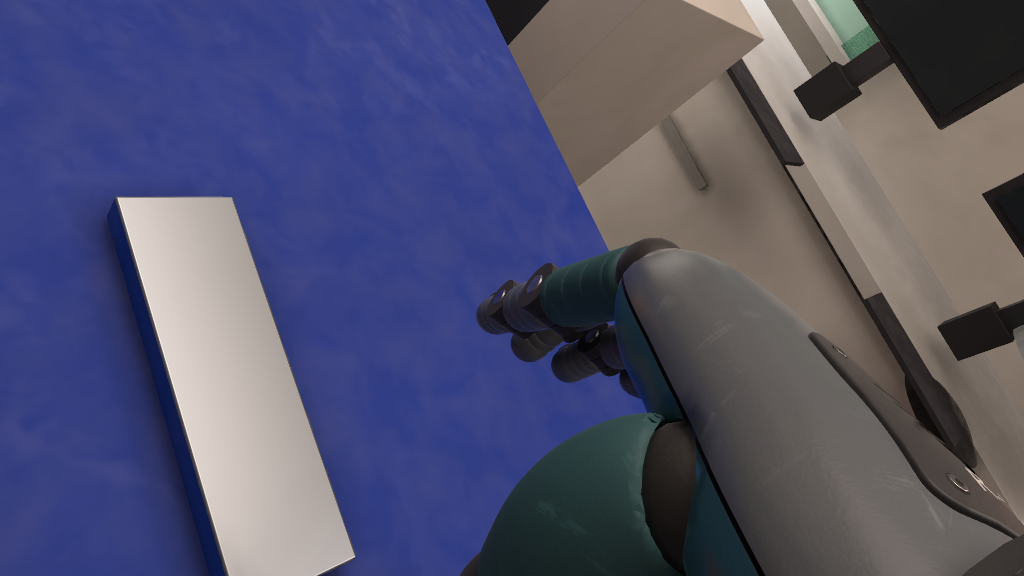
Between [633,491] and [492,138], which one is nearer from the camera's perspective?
[633,491]

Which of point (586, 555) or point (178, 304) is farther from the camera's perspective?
point (178, 304)

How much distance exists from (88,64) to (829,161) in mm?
2019

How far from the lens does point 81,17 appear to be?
0.47 m

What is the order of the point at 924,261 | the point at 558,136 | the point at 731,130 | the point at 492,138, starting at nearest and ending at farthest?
the point at 492,138 < the point at 558,136 < the point at 731,130 < the point at 924,261

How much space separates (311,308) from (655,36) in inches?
35.80

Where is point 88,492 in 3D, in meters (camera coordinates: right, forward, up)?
(-0.226, 0.343, -0.109)

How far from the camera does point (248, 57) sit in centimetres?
55.9

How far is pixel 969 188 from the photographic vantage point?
3114mm

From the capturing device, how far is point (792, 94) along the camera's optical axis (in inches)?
82.29

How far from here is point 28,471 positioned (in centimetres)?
33.0

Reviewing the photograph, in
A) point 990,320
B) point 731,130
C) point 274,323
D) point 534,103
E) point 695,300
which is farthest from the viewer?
point 731,130

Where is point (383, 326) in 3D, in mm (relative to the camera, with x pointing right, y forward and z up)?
(-104, 520, -31)

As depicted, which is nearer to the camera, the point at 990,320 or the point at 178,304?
the point at 178,304

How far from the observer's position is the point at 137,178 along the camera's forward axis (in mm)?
442

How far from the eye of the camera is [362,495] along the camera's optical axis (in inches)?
17.38

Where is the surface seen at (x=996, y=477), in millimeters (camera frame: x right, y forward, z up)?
(1207, 1601, -472)

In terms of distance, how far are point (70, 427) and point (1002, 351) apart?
3.79 m

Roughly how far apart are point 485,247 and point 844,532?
58.3 centimetres

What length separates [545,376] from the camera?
617 mm

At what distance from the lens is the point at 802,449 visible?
0.268 feet

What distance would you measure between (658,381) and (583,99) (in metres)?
1.22

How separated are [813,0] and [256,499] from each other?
3804 mm
